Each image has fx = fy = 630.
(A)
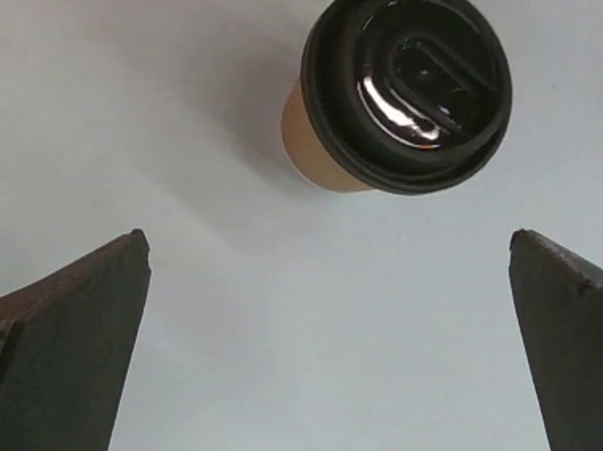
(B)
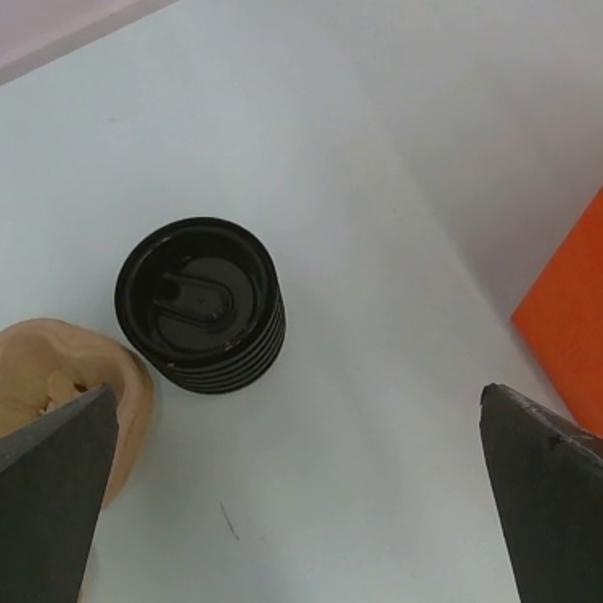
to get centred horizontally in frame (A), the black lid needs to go left.
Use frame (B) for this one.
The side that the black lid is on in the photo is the left.
